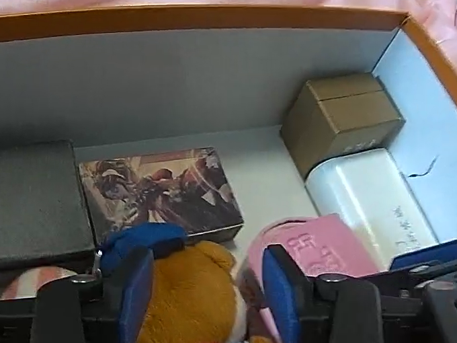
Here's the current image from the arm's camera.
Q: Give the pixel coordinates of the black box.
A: [18, 204]
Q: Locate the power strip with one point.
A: not in the image
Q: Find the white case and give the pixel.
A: [367, 210]
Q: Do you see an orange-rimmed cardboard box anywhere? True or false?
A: true
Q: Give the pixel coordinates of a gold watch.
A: no gold watch visible
